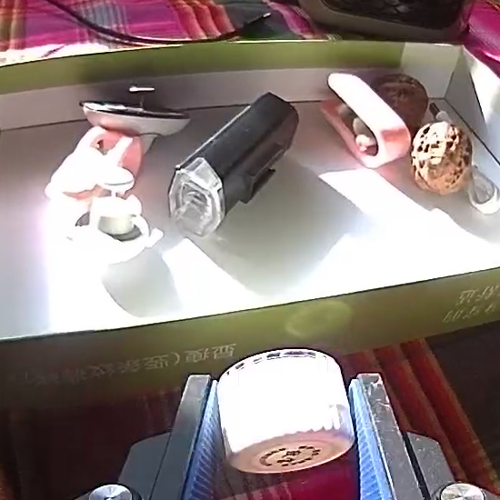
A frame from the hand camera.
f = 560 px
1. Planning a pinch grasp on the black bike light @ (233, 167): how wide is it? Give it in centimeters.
2.7 centimeters wide.
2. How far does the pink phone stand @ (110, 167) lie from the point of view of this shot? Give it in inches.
Estimated at 7.6 inches.
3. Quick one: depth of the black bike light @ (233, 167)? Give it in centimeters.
It's roughly 19.8 centimeters from the lens.
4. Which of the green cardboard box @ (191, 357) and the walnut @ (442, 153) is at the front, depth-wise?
The green cardboard box sits closer.
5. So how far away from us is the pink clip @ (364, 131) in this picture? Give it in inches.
Close to 9.9 inches.
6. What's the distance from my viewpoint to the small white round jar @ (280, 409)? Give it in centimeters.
I'd say 10.5 centimeters.
